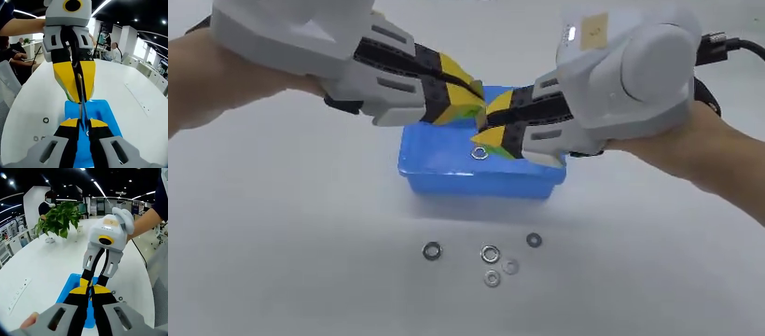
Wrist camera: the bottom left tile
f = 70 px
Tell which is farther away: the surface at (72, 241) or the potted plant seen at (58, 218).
The surface at (72, 241) is more distant.
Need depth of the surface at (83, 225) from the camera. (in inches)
Estimated at 41 in.
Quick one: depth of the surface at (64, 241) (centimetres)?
It's 65 cm away.
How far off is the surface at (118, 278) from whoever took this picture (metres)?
Roughly 0.28 m.
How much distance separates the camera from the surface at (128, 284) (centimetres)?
Roughly 24 cm from the viewpoint.
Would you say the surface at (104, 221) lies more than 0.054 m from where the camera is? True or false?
True
